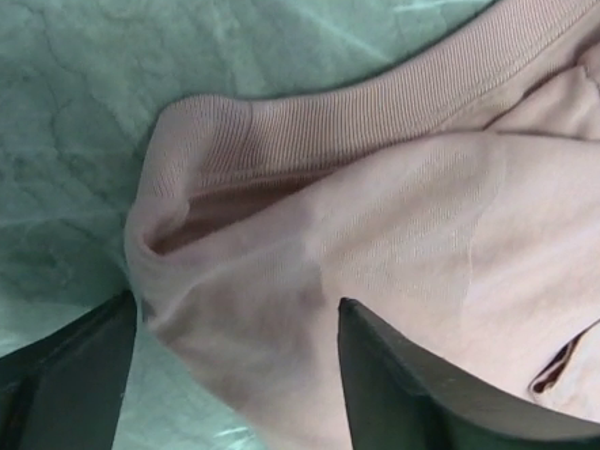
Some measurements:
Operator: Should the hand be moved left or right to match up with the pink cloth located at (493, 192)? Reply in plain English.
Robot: Aligning the TCP with the pink cloth located at (493, 192) requires a shift to the right.
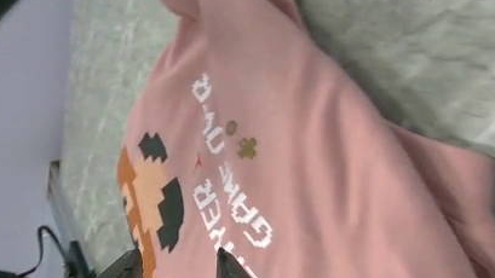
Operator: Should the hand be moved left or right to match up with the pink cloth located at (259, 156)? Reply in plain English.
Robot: Aligning the TCP with the pink cloth located at (259, 156) requires a shift to the right.
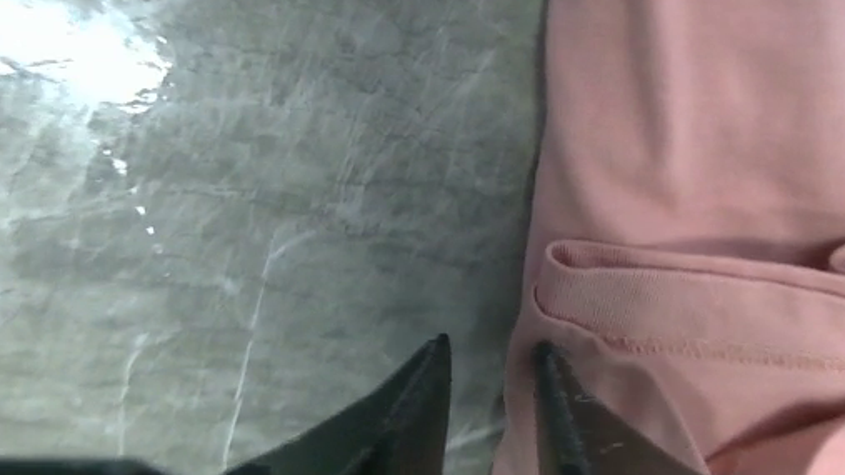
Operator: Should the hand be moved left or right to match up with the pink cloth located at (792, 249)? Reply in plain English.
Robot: Aligning the TCP with the pink cloth located at (792, 249) requires a shift to the right.
